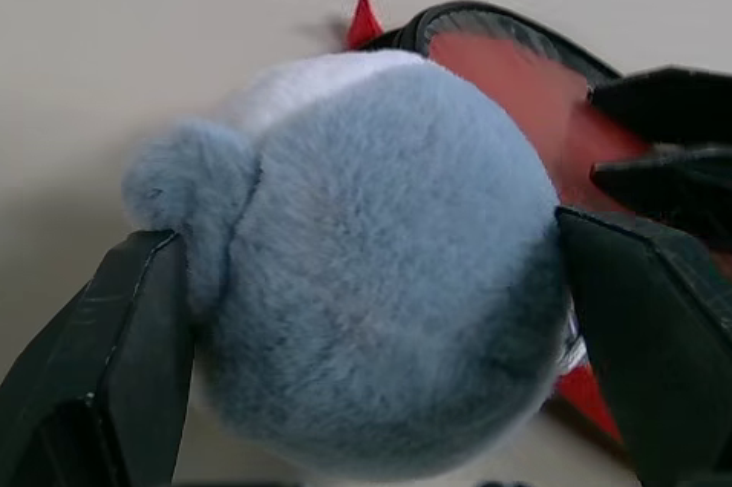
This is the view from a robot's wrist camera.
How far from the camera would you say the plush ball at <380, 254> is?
It's roughly 8.6 cm from the lens.
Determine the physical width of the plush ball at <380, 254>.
6.4 cm, roughly.
